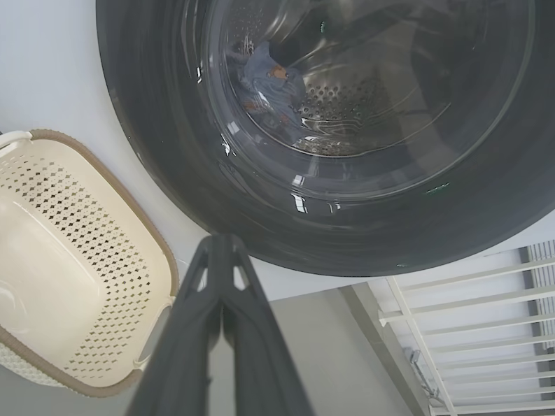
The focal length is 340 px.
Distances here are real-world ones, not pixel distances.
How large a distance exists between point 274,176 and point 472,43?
237mm

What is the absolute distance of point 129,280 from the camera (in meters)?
0.512

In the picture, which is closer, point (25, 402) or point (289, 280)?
point (25, 402)

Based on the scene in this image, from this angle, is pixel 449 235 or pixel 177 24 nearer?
pixel 177 24

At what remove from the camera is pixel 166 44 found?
30.4cm

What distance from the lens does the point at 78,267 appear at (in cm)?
50.3

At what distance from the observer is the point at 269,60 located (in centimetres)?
41.8

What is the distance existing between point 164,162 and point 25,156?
16.7cm

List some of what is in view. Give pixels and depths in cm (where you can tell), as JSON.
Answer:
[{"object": "white railing", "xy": [489, 331]}, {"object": "clothes", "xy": [273, 84], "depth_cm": 43.7}]

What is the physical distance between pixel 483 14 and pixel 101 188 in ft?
1.519

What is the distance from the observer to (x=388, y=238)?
0.407 meters

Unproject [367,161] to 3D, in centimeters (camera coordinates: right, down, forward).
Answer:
(10.9, -5.8, 43.2)

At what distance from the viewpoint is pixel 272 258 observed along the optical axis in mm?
438

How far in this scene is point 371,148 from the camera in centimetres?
43.3

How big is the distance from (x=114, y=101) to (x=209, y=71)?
0.108 metres

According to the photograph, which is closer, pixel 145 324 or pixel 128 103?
pixel 128 103

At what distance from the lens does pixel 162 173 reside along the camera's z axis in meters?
0.386

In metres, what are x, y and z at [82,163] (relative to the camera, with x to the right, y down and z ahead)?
(-0.250, -0.056, 0.414)
